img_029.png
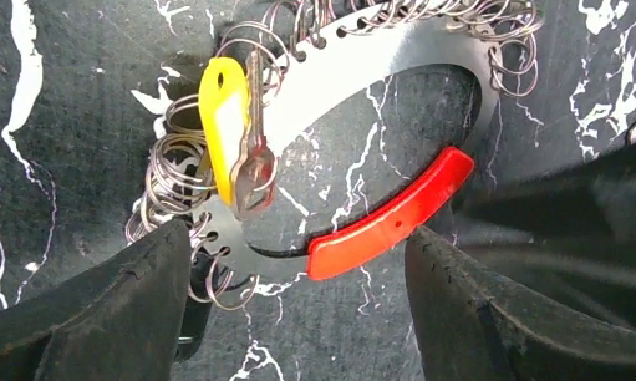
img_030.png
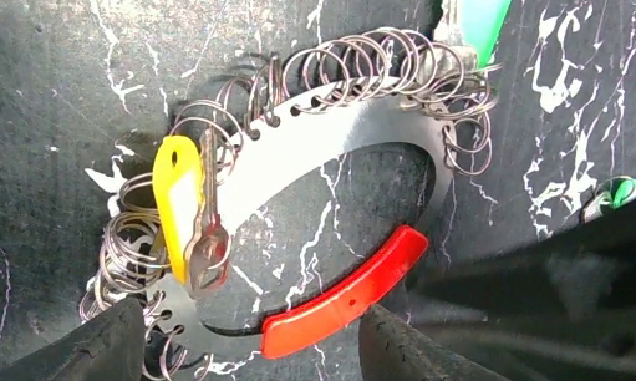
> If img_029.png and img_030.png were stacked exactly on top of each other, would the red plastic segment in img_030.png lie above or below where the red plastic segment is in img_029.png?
below
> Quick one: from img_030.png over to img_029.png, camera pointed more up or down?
down
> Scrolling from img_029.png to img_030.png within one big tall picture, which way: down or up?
up
